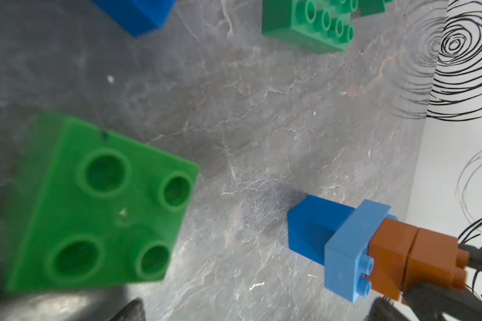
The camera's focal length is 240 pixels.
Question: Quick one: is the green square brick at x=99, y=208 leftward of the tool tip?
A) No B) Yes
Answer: B)

